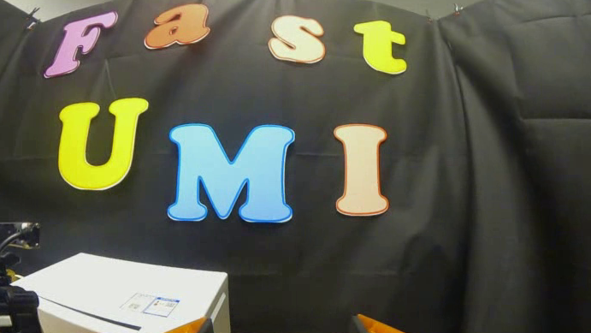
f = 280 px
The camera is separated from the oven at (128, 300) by 33 cm.
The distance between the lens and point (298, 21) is 82 cm.
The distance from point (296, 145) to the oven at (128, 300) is 58 cm.
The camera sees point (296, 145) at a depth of 74 cm.
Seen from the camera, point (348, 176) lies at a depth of 74 cm.
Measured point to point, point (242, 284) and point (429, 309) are 58 cm apart.
